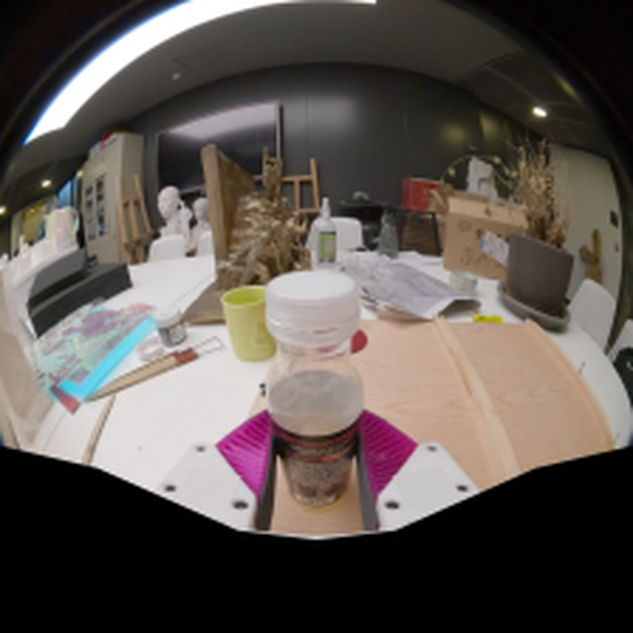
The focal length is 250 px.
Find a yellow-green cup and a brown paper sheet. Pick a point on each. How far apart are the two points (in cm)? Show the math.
Yellow-green cup: pixel (252, 323), depth ≈ 33.9 cm
Brown paper sheet: pixel (495, 382), depth ≈ 28.6 cm
Offset across the image ≈ 36.8 cm
Depth offset = 33.9 - 28.6 = 5.3 cm
Total distance = sqrt(offset across the image^2 + depth offset^2) = sqrt(36.8^2 + 5.3^2) = 37.2 cm
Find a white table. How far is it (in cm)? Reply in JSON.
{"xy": [170, 397], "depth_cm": 28.8}
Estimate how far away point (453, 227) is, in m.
0.730
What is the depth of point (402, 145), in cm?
192.6
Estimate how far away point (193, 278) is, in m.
0.778
